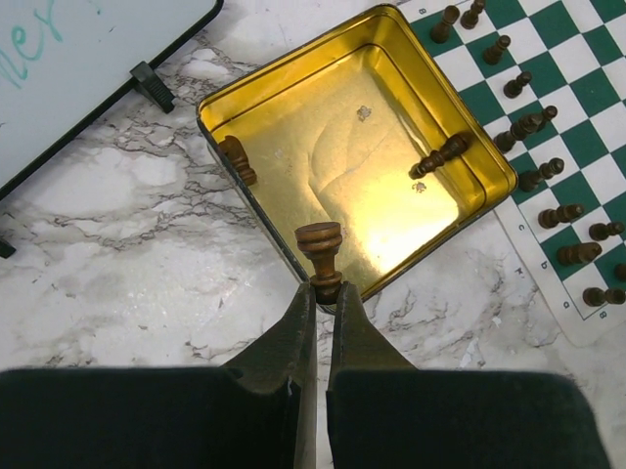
(1) How far is pixel (225, 331) from where the picture was taken? [millimeters] Return JSON.
Solution: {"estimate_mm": 314}
(2) In three-dimensional space, how far apart are pixel (197, 156) and the gold tin at pixel (324, 117)? [millimeters] Return JSON.
Solution: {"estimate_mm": 104}
(3) depth of the gold tin at pixel (324, 117)
[millimeters] Return JSON.
Solution: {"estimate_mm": 345}
